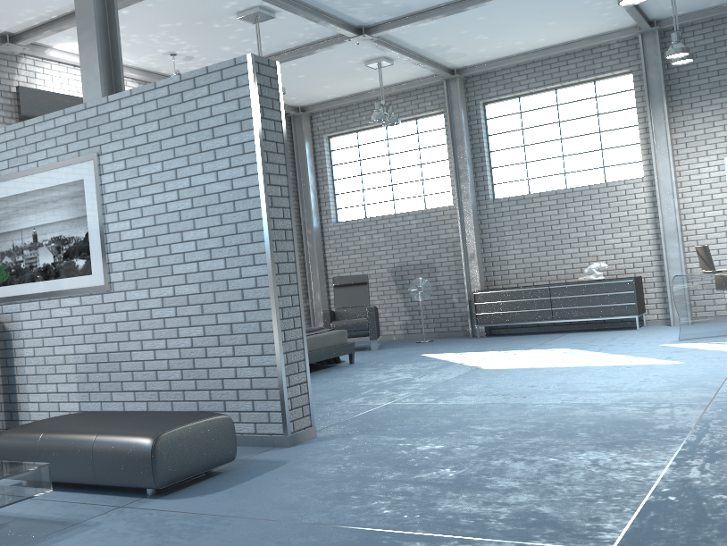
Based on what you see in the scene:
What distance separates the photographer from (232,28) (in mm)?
8934

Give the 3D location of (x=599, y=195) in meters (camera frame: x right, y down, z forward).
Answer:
(3.29, -1.08, 11.14)

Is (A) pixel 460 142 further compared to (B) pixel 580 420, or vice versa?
(A) pixel 460 142

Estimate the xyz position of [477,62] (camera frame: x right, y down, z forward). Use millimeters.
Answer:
(1659, -3076, 11570)

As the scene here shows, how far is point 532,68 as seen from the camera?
1152 centimetres

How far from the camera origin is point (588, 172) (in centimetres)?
1139

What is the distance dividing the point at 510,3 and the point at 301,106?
493cm

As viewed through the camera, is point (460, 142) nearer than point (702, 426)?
No

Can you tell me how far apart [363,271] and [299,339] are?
7896 millimetres

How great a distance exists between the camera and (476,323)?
11535 millimetres

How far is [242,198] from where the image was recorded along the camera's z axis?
507 centimetres

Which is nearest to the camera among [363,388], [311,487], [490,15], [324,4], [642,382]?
[311,487]

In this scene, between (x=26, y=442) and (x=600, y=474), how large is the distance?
3.06 metres

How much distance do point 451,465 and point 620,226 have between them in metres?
7.73

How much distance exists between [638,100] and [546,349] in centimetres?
398

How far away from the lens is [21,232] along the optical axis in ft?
20.1

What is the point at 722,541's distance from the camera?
272 centimetres

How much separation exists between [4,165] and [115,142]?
1274mm

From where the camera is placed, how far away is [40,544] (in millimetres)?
3378

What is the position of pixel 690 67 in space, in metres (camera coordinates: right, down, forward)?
(4.29, -2.69, 10.49)

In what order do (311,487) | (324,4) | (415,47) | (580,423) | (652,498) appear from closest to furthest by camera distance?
(652,498), (311,487), (580,423), (324,4), (415,47)

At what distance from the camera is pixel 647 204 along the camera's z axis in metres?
10.8

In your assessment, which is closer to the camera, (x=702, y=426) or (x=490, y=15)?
(x=702, y=426)
